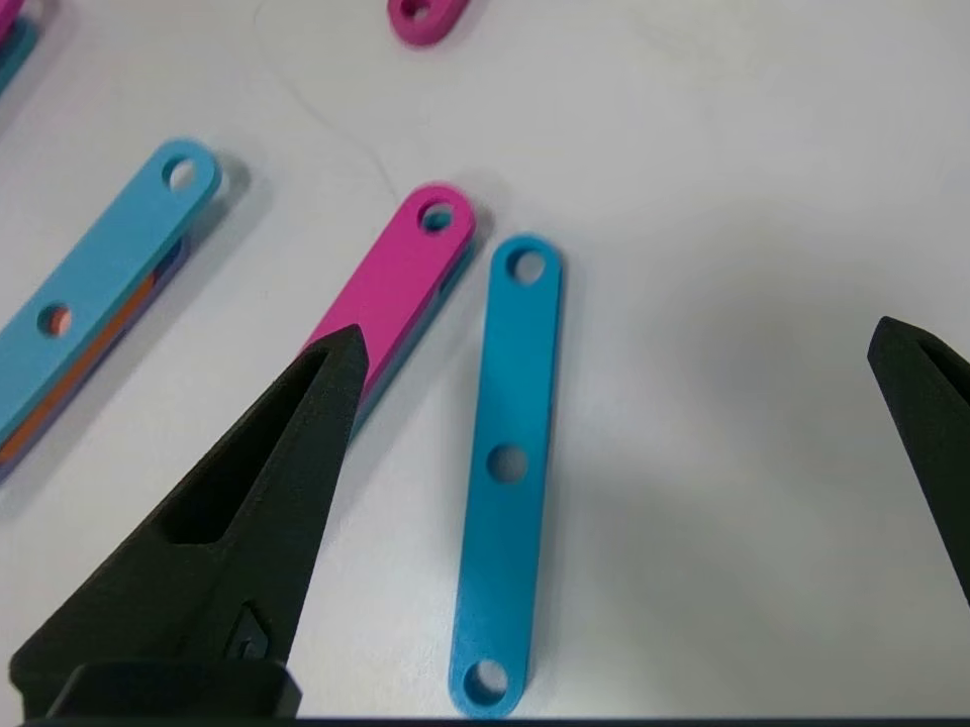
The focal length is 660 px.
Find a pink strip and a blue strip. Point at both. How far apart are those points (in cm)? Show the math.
Pink strip: at (412, 258), depth ~ 16.6 cm
Blue strip: at (519, 339), depth ~ 16.5 cm
Offset in the image plane ~ 3.4 cm
Depth offset = 16.6 - 16.5 = 0.1 cm
Distance = sqrt(offset in the image plane**2 + depth offset**2) = sqrt(3.4**2 + 0.1**2) = 3.4 cm
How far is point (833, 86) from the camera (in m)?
0.18
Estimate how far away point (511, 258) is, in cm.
17.2
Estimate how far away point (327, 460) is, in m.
0.11
